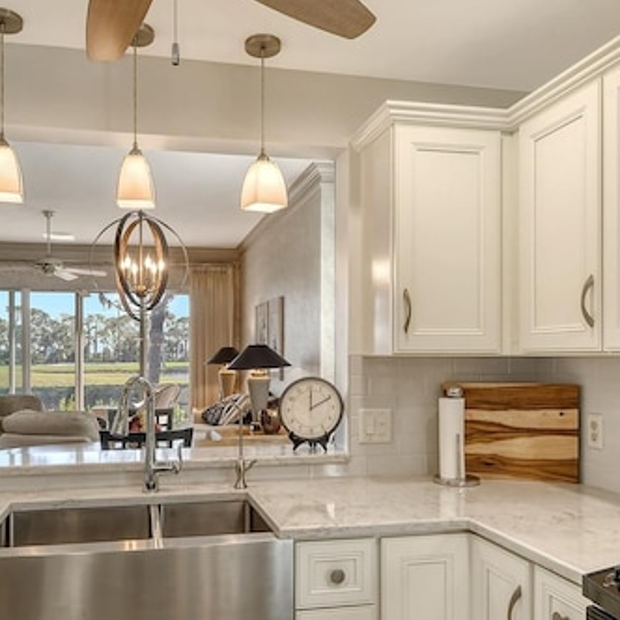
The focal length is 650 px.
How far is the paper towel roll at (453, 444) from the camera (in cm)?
218.8
